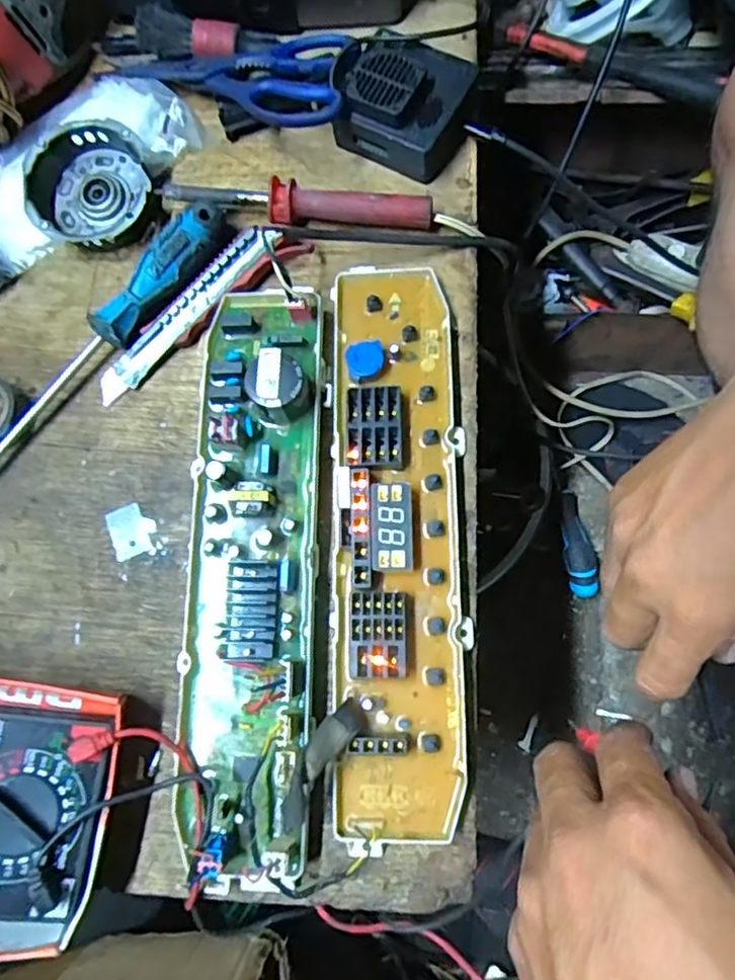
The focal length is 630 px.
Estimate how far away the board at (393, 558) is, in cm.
37.6
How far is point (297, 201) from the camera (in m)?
0.407
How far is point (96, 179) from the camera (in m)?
0.416
